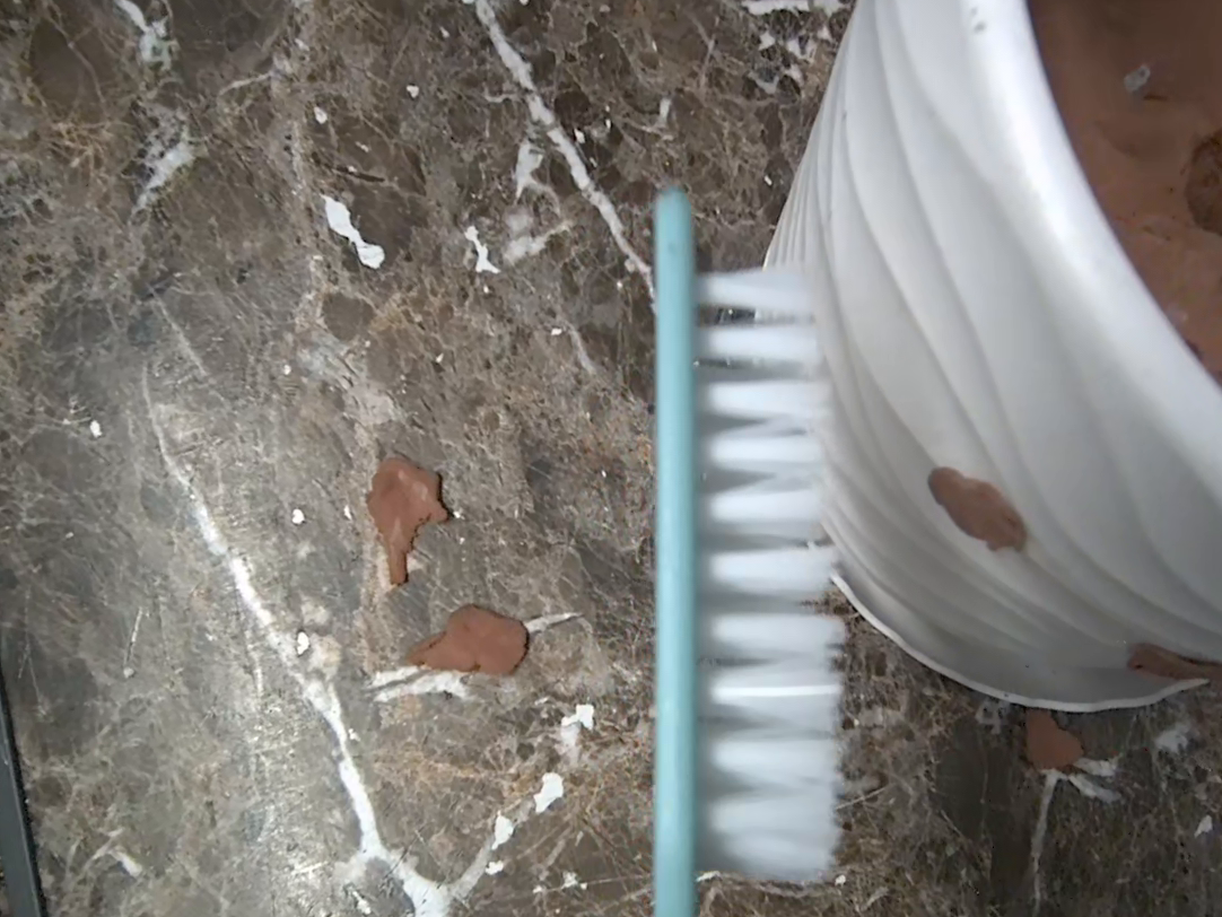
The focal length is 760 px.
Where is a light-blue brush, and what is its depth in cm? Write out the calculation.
Pixel: (729, 378)
Edge pixels: (657, 656), (837, 657)
Size in the image = sqrt((837 - 657)^2 + (657 - 656)^2) = 180 px
Physical size: about 2.0 cm
Distance from the camera = focal length * physical size / size in the image = 760 * 2.0 / 180 = 8.4 cm
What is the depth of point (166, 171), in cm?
27.1
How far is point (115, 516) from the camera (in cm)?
25.5
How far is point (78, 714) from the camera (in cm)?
24.7
